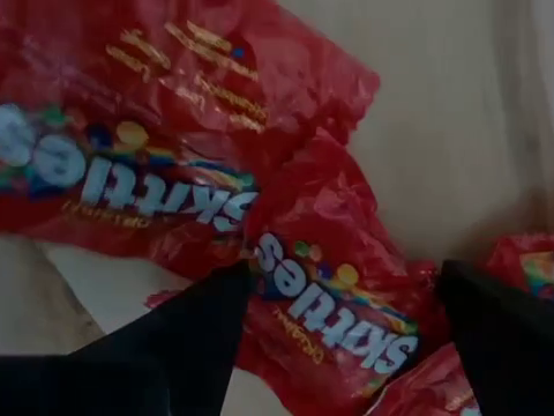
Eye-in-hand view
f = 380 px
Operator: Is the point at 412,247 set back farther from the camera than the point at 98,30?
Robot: yes
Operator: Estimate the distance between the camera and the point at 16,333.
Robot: 114 mm
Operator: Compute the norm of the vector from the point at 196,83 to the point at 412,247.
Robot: 76 mm
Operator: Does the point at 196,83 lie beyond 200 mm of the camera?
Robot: no
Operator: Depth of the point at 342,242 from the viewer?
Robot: 90 mm
